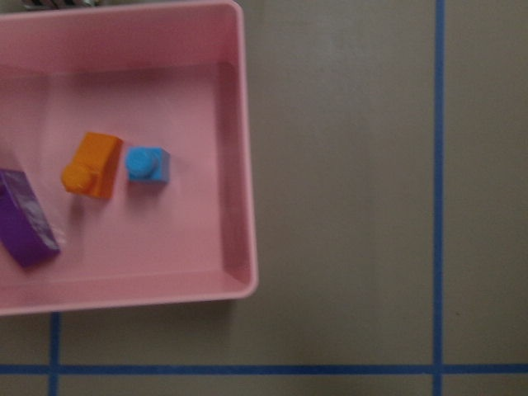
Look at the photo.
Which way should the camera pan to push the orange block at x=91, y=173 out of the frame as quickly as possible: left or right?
right
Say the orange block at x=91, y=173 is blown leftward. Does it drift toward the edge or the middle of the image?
the edge
